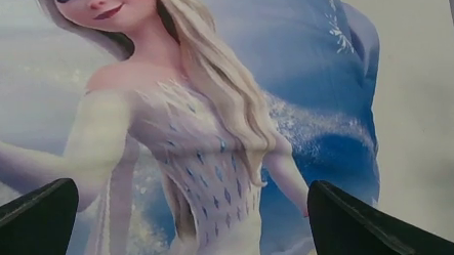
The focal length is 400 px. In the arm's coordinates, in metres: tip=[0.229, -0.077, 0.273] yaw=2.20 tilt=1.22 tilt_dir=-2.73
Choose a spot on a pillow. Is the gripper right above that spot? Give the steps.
Pillow: at (32, 100)
Spot straight below the gripper: (128, 211)
Error right in the picture ≈ -0.054 m
Error up in the picture ≈ 0.049 m
Picture right, in the arm's axes = (cos(yaw), sin(yaw)) = (cos(2.20), sin(2.20)) = (-0.589, 0.808)
Picture up, in the arm's axes = (-sin(yaw), cos(yaw)) = (-0.808, -0.589)
Move = error right * picture right + error up * picture up = -0.054 * (-0.589, 0.808) + 0.049 * (-0.808, -0.589) = (-0.008, -0.072) m
Target = tip + move = (0.229, -0.077) + (-0.008, -0.072) = (0.221, -0.149) m
Length of the move = sqrt((-0.008)^2 + (-0.072)^2) = 0.072 m
Lined up (within 0.02 m)? 0.072 >= 0.02, so no
